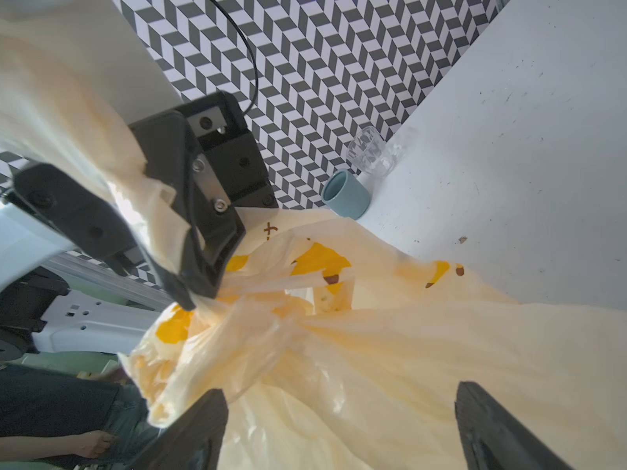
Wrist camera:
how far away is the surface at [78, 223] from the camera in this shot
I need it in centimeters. 12.6 centimeters
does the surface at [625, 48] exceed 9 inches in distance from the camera Yes
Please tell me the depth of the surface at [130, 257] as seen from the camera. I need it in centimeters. 14.9 centimeters
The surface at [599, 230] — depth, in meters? 0.244 meters
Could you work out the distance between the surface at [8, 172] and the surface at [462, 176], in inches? 33.1 inches
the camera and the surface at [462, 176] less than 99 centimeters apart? Yes
